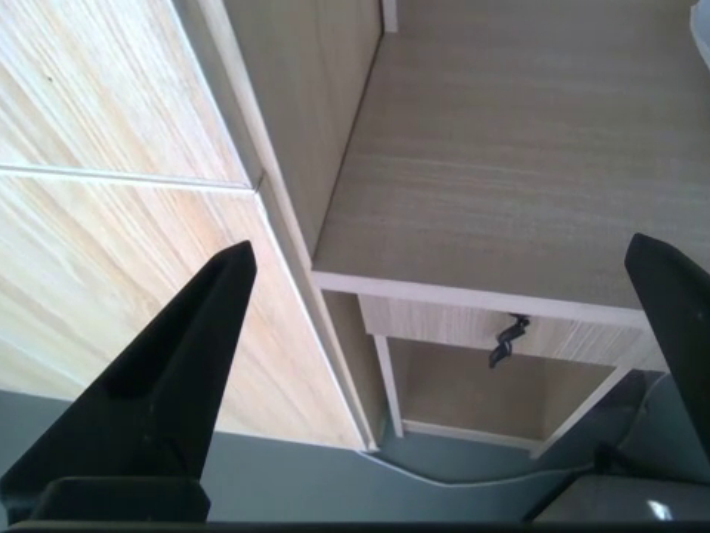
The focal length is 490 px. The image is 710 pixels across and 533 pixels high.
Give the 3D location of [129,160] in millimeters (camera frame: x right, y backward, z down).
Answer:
(-131, -295, -61)

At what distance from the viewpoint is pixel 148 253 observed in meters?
0.386

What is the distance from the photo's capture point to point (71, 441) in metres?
0.077

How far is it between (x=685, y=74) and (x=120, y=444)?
59.5 centimetres

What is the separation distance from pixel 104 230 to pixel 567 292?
1.136ft

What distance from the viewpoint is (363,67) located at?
0.493m

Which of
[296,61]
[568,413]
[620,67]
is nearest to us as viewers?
[296,61]

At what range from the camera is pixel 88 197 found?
335 mm

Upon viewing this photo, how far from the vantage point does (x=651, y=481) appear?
0.876 meters

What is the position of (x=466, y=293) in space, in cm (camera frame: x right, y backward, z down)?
(8.7, -37.1, 2.2)

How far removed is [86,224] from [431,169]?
278 mm

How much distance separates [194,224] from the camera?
339 millimetres

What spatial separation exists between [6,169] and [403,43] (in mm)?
395

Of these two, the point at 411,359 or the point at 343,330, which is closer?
the point at 343,330

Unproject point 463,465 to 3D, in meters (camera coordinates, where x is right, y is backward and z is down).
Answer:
(0.217, -0.940, 0.396)

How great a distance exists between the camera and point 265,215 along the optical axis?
315mm

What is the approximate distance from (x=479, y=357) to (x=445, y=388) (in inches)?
3.54

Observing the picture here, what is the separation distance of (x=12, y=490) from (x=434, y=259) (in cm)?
33.6

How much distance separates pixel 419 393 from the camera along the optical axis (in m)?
0.912

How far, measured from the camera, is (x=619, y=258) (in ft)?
1.210

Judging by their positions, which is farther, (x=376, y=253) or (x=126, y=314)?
(x=126, y=314)

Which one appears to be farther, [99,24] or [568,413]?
[568,413]

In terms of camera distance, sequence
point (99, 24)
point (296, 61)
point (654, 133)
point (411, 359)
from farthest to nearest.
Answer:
point (411, 359)
point (654, 133)
point (296, 61)
point (99, 24)
